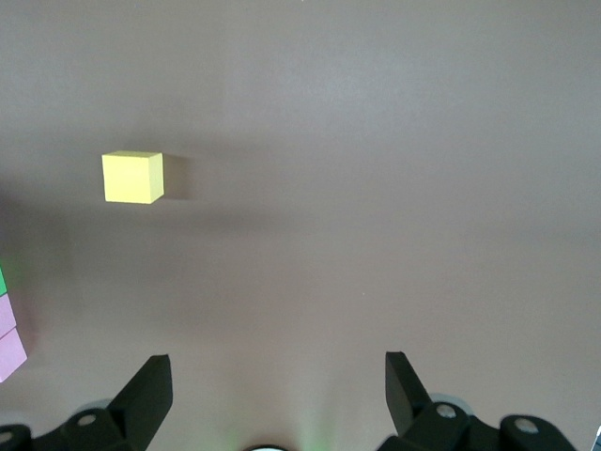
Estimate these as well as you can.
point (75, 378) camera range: 64 centimeters
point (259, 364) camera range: 65 centimeters
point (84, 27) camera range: 48 centimeters
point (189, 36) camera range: 49 centimeters
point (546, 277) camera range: 63 centimeters
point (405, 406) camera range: 12 centimeters
